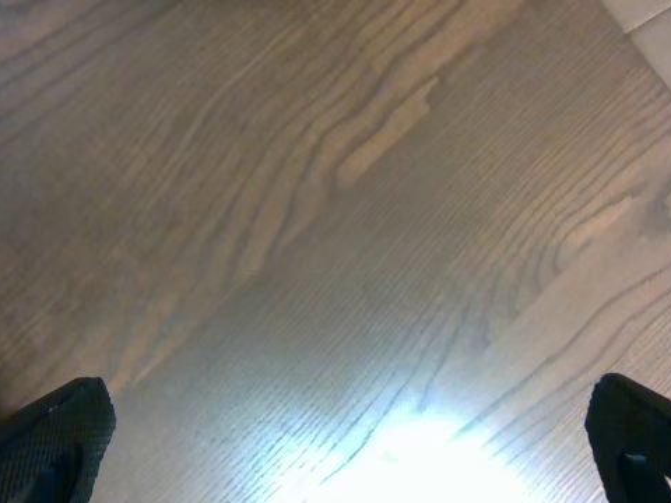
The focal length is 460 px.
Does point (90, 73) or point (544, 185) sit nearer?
point (90, 73)

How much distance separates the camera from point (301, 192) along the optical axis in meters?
0.364

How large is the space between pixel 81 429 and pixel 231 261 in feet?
0.916

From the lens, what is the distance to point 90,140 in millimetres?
348

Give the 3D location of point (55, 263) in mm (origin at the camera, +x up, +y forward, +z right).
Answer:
(-9, 350, -213)

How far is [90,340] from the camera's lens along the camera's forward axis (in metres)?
0.355

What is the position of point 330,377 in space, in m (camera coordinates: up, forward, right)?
(-0.104, 0.373, -0.004)

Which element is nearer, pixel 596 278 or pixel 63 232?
pixel 63 232

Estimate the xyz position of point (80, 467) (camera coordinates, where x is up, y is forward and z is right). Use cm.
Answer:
(-4.1, 8.6, -4.8)

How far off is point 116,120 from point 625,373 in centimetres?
47.9

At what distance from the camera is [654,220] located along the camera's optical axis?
393 millimetres

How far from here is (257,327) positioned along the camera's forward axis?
14.39 inches

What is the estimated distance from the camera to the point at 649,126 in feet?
1.276

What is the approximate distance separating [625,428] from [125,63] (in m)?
0.385

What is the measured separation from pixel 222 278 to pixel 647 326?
375 millimetres

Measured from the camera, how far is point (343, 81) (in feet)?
1.193

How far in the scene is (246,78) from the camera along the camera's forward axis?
1.171 ft

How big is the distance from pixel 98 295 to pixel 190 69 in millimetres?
189

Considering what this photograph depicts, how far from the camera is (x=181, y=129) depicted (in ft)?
1.161

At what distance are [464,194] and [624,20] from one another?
0.684 ft
